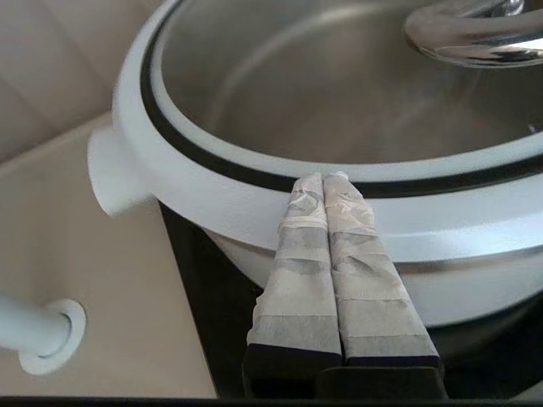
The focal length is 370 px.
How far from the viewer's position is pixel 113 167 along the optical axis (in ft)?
0.77

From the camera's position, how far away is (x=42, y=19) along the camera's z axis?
13.12 inches

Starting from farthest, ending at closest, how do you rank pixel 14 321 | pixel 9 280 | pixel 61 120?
pixel 61 120
pixel 9 280
pixel 14 321

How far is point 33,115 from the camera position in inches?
15.28

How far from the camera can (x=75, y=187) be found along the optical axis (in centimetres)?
38.5

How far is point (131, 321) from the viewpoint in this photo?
28.5 cm

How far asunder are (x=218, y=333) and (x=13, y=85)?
309 millimetres

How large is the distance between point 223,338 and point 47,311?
14.3 cm

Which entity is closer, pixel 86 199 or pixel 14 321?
pixel 14 321

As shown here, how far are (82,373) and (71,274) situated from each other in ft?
0.29

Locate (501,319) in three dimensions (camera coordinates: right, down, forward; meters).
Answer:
(0.143, 0.072, 0.218)

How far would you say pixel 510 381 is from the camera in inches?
7.90

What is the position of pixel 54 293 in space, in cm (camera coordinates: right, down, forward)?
(-18.3, 7.7, 31.9)

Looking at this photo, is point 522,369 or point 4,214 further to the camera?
point 4,214

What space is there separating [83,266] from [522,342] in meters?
0.34

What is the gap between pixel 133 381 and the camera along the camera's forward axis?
10.23 inches

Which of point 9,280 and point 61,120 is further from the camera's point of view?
point 61,120

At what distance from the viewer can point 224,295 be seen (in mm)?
274

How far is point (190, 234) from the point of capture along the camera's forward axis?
312 mm

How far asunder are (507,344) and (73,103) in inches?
17.18

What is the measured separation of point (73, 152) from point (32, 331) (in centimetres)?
19.7

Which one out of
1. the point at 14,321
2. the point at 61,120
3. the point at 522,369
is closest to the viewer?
the point at 522,369

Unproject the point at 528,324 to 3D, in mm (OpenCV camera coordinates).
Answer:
(157, 74, 213)
